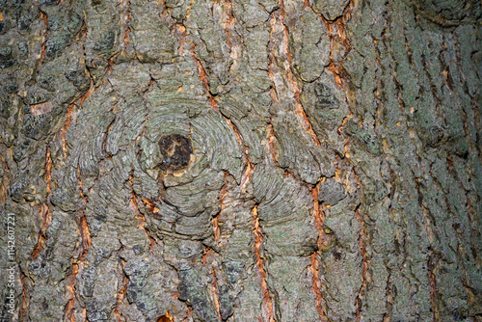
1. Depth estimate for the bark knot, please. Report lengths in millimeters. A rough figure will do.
730 millimetres
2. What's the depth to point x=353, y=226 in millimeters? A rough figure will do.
739 millimetres
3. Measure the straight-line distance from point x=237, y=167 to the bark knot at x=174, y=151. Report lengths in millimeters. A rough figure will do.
64 millimetres
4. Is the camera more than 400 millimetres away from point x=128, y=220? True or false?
true
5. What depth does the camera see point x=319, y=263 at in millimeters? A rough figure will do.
736 millimetres
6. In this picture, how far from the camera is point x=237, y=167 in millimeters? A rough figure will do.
731 millimetres
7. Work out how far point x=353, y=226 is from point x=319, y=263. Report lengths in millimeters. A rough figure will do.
51 millimetres
